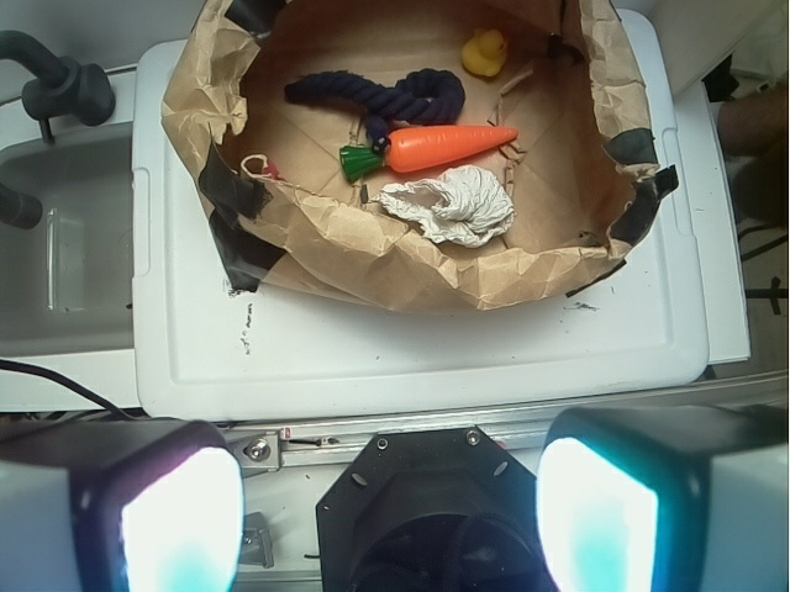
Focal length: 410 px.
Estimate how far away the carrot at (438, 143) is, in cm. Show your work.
True size ~ 12.8 cm
Opposite edges: (341, 163), (515, 128)
Apparent size = sqrt((515 - 341)**2 + (163 - 128)**2) = 177 px
Distance from the camera = focal length * true size / apparent size = 410 * 12.8 / 177 = 29.6 cm
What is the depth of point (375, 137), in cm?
27.7
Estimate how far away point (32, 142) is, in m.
0.31
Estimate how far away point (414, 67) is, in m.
0.30
